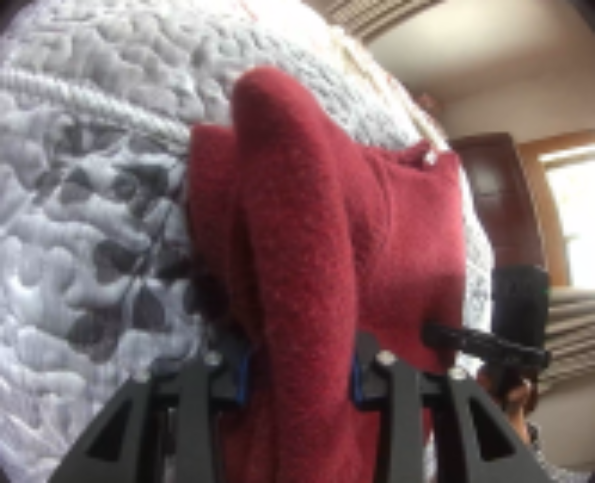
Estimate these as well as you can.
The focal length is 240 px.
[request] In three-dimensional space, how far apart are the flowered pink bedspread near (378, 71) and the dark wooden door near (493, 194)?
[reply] about 1030 millimetres
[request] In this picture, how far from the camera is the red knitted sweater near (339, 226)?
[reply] about 77 millimetres
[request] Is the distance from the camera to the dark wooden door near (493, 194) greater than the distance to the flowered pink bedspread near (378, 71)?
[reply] yes
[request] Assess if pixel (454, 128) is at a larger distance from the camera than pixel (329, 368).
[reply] yes
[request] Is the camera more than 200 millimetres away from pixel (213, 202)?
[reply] no
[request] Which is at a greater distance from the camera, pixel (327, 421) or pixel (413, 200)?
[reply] pixel (413, 200)
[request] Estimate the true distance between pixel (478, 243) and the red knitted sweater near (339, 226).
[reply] about 468 millimetres
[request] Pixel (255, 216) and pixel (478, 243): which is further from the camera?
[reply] pixel (478, 243)
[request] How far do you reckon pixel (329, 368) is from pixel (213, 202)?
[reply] about 79 millimetres
